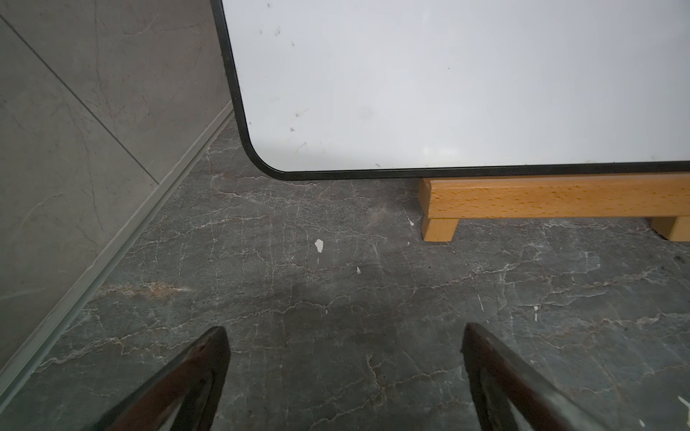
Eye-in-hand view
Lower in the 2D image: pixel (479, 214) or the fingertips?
the fingertips

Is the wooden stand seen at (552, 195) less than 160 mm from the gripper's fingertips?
yes

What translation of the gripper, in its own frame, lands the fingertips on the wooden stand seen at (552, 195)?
right: 105 mm, up: 38 mm, forward: 48 mm

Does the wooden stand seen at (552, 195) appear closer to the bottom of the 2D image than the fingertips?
no

